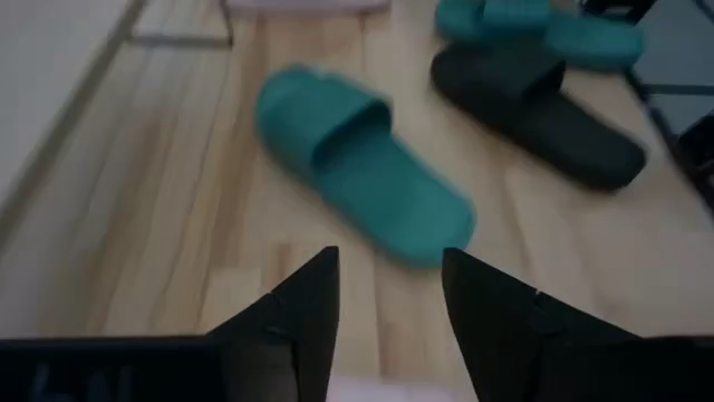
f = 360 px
1. distance from fingertips to the teal slide near (324, 117)?
~21.9 cm
